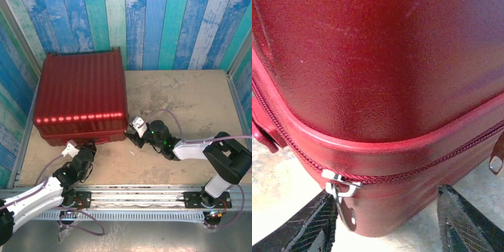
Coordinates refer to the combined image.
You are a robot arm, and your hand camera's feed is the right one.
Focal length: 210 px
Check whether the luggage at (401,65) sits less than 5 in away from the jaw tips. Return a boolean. true
